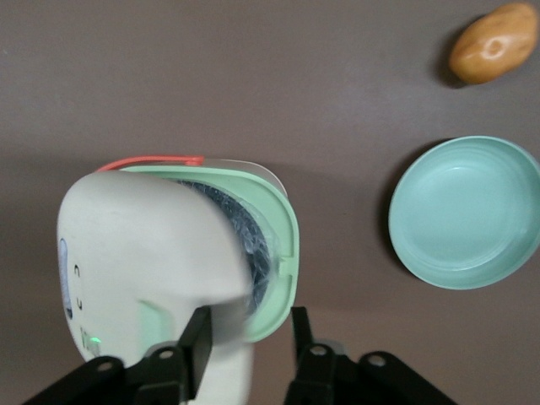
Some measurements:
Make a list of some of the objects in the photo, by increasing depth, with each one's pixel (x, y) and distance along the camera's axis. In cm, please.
orange-brown potato: [496, 44]; 33.6 cm
light green plate: [465, 214]; 42.0 cm

